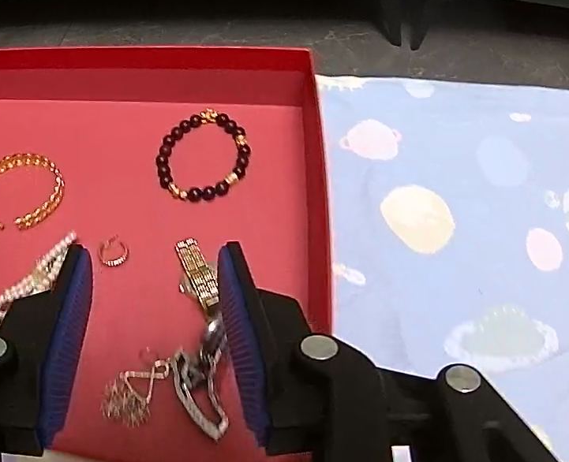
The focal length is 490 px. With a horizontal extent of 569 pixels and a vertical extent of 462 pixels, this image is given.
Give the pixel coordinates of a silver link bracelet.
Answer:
[200,379]

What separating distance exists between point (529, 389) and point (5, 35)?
1214 millimetres

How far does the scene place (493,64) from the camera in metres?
0.99

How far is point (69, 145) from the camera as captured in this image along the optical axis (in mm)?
297

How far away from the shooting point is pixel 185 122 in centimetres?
30.7

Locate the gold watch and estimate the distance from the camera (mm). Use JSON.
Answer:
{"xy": [197, 276], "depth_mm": 247}

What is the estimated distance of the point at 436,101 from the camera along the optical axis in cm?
34.2

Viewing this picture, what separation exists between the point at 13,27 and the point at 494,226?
115.6 cm

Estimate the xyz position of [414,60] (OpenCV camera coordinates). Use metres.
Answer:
(0.293, -0.344, 0.974)

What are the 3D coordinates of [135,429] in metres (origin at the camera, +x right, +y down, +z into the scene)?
(-0.064, 0.097, 0.211)

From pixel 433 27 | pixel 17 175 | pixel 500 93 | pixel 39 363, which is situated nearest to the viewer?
pixel 39 363

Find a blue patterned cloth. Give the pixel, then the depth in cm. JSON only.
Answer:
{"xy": [546, 247], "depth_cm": 28.2}

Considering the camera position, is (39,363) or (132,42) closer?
(39,363)

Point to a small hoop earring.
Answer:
[113,254]

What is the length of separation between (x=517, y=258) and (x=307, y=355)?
0.780ft

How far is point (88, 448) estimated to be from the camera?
0.20m

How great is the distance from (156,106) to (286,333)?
26.6cm

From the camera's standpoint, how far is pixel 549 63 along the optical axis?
100.9 cm

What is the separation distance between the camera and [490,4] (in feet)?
3.65

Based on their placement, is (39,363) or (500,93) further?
(500,93)

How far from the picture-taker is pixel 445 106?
13.38 inches
